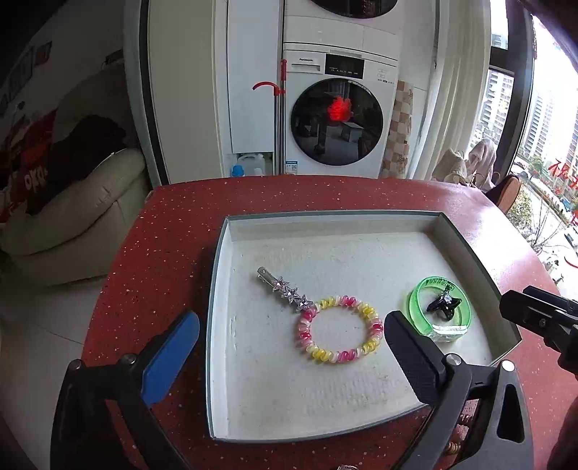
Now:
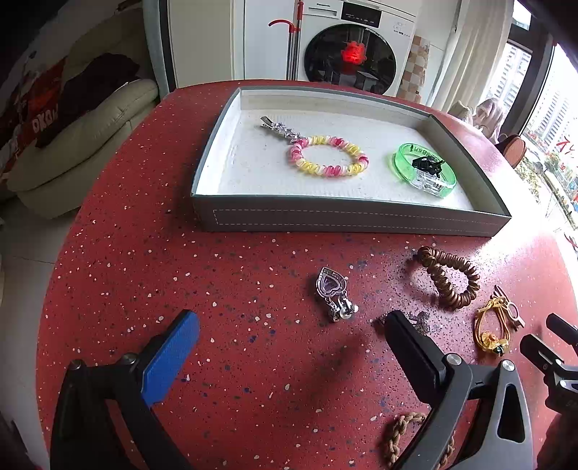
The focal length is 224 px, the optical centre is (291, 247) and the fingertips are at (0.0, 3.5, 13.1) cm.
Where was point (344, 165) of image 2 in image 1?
[359, 346]
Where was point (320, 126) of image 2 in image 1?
[326, 271]
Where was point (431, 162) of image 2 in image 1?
[447, 303]
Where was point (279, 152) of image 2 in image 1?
[284, 328]
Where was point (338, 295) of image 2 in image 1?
out of view
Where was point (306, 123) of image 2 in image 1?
[309, 267]
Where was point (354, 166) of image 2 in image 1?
[369, 344]
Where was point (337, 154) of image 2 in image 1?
[348, 320]
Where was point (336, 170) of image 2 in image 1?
[350, 355]
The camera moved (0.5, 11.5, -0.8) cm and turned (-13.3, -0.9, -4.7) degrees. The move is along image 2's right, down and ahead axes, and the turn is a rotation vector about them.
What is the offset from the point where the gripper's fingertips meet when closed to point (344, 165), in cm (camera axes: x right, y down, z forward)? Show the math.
Same point in image 1: (359, 346)
Lens distortion: too large to triangulate
Depth by eye ≈ 17.8 cm
Right of the camera ≈ 4.5 cm
Down from the camera ≈ -7.0 cm
Offset = (right, down, depth) - fingertips = (4.5, -7.0, 17.8) - (0.0, 3.5, 13.1) = (4.5, -10.5, 4.7) cm
Between the fingers? no
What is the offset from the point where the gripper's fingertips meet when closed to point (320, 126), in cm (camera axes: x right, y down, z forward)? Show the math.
Same point in image 1: (326, 271)
Lens distortion: too large to triangulate
Depth by eye ≈ 23.5 cm
Right of the camera ≈ 3.5 cm
Down from the camera ≈ -14.2 cm
Offset = (right, down, depth) - fingertips = (3.5, -14.2, 23.5) - (0.0, 3.5, 13.1) = (3.5, -17.7, 10.4) cm
Between the fingers? no
